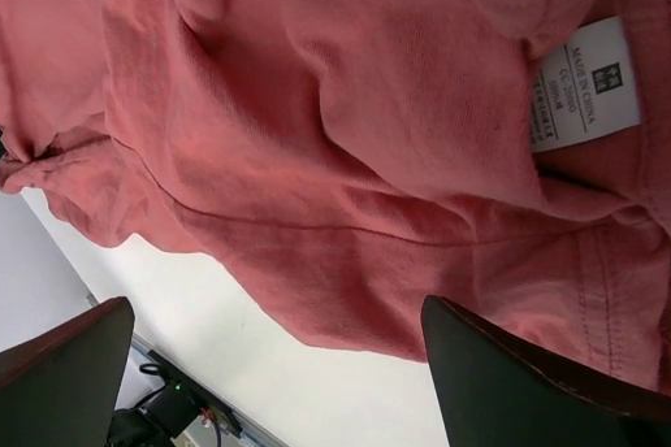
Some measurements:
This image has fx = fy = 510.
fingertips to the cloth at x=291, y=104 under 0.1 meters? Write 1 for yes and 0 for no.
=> 1
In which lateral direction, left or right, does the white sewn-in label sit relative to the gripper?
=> Right.
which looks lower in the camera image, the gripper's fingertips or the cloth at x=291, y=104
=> The gripper's fingertips.
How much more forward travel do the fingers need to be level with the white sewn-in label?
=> Around 0.017 meters.
